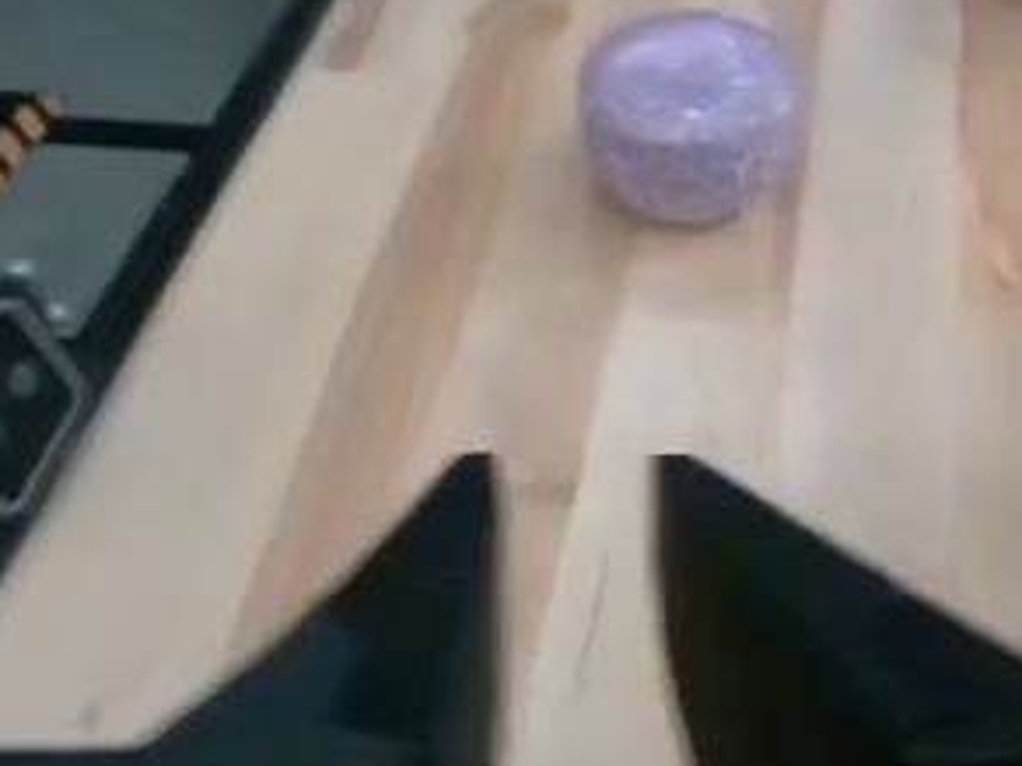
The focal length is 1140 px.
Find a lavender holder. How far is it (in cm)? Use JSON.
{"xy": [687, 78], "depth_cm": 32.0}
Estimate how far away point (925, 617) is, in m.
0.072
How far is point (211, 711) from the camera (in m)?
0.062
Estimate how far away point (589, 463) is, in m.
0.288
